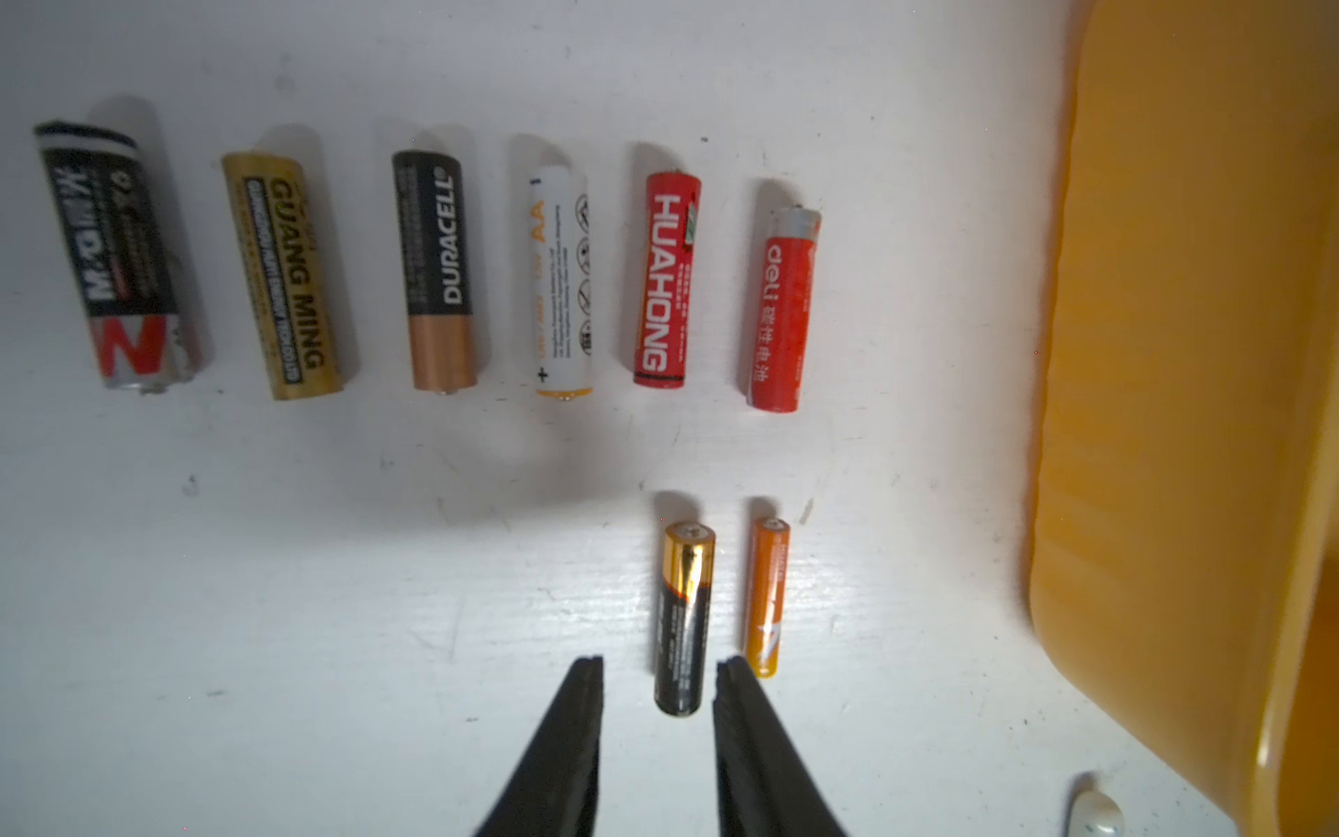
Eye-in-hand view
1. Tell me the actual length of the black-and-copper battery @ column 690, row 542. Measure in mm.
50
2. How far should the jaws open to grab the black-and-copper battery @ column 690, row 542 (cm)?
1.4
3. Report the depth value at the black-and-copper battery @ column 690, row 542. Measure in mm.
123
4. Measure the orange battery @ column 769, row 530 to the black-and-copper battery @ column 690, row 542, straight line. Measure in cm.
2.3
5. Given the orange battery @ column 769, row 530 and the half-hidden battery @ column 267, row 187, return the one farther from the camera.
orange battery
